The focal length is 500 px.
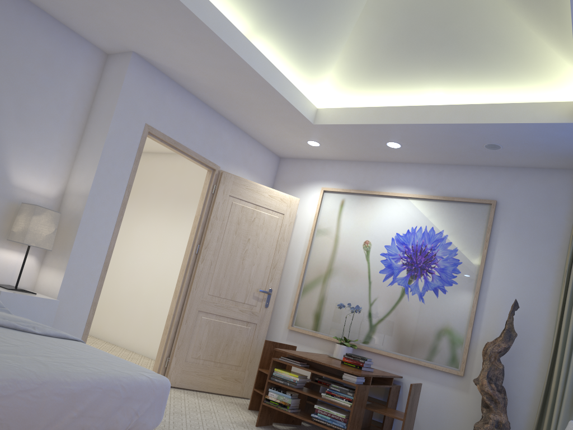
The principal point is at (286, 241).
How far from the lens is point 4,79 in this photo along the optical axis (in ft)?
10.8

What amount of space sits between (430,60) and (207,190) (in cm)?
221

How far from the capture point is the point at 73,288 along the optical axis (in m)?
3.56

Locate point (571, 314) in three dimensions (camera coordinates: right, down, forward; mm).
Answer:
(1990, 511, 3459)

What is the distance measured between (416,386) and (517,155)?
1.95m

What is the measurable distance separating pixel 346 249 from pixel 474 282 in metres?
1.21

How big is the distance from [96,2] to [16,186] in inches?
53.1

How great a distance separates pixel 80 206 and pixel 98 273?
517 millimetres

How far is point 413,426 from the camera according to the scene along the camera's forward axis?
3.76m

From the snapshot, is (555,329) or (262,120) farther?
(262,120)

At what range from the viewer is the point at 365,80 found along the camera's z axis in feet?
13.2

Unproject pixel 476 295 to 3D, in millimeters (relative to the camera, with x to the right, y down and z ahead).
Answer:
(1536, 438, 4005)

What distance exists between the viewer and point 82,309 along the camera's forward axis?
3.64m

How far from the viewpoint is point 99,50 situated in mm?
3823

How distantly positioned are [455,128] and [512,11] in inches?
33.1

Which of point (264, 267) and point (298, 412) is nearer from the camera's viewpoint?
point (298, 412)

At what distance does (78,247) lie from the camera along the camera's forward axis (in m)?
3.55

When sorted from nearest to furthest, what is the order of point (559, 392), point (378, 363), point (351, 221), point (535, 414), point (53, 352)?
point (53, 352) < point (559, 392) < point (535, 414) < point (378, 363) < point (351, 221)

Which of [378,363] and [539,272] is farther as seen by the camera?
[378,363]

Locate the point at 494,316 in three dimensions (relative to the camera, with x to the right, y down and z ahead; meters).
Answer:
(1.65, 0.59, 3.92)

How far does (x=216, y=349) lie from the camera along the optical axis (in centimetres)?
458

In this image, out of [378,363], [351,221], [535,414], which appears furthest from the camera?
[351,221]

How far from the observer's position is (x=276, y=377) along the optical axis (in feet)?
12.4
